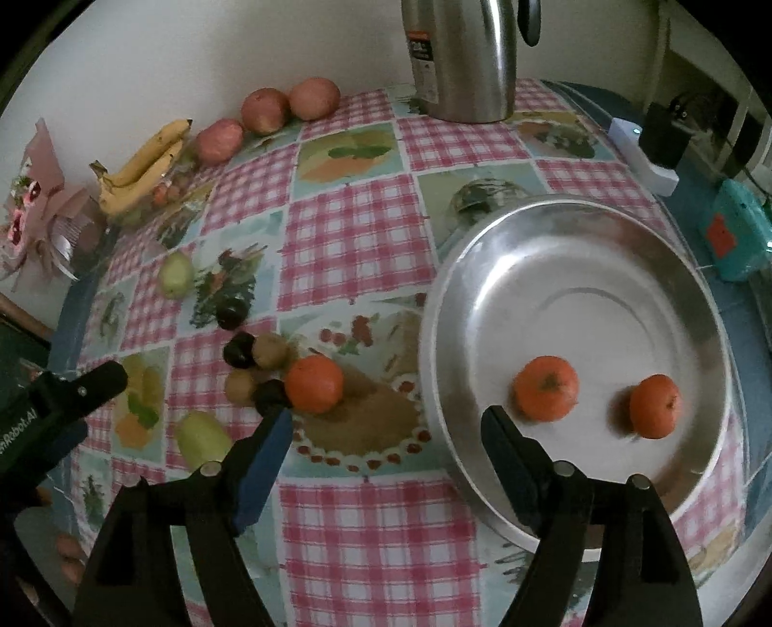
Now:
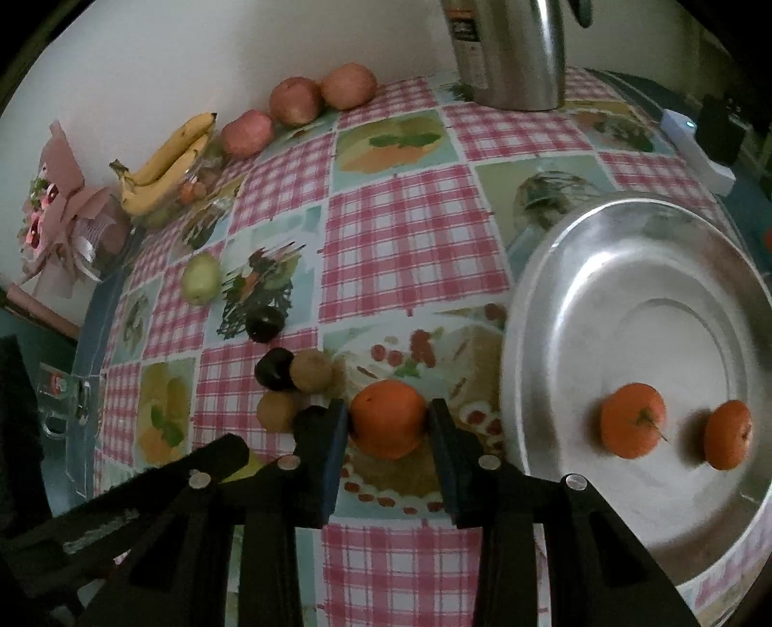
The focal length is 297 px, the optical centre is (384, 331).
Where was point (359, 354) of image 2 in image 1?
[310, 336]
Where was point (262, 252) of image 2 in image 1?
[230, 252]
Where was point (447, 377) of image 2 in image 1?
[382, 354]
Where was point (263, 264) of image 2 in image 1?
[231, 262]
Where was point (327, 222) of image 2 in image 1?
[287, 225]
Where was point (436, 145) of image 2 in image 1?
[386, 157]
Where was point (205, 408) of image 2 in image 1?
[179, 390]
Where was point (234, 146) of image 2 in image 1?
[206, 152]
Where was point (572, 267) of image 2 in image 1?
[491, 260]
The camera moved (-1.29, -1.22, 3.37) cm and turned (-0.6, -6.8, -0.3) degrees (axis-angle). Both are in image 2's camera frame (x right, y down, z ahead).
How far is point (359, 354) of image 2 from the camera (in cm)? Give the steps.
Match in image 1: (310, 336)
Lens distortion: small
With the camera's turn undone = (310, 336) rotated by (0.6, 6.8, 0.3) degrees = (347, 333)
Parallax in y = 333 - 354 = -21 px
Pixels from centre = 333 - 331 = 2 px
Depth = (focal length * move down - pixels from centre * move ahead) / parallax = (297 * (-1.22) - 2 * 3.37) / (-21) = (-362.34 - 6.74) / (-21) = -369.08 / (-21) = 17.6 cm
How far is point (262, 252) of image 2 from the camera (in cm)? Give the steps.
Match in image 1: (230, 252)
Lens distortion: too large to triangulate
Depth by eye: about 24.4 cm
